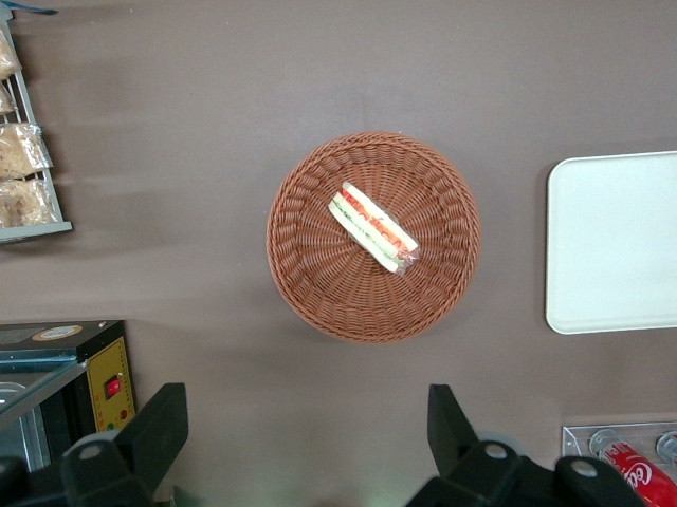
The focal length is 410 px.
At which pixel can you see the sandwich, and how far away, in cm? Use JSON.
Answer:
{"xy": [372, 227], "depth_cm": 51.9}

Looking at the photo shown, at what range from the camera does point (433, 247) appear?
1.976ft

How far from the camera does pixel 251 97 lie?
0.582 meters

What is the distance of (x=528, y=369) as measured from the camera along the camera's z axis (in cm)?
64.7

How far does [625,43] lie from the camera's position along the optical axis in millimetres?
562

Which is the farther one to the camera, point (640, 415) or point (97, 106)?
point (640, 415)

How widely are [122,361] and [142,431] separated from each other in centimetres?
59.2

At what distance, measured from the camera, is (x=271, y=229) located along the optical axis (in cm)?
55.9

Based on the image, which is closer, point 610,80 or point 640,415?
point 610,80

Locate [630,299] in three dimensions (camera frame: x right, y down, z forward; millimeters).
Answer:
(443, 62, 624)

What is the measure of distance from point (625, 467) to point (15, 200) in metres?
0.936

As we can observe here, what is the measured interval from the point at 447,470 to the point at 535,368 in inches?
24.02

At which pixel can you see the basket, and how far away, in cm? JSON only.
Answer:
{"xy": [307, 278], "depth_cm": 61.1}

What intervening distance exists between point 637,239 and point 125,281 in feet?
2.555

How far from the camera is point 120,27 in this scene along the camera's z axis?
1.865ft

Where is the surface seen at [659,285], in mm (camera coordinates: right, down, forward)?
(483, 41, 619)

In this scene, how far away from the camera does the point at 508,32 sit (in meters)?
0.561

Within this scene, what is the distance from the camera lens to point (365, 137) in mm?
533

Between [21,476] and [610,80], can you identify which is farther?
[610,80]
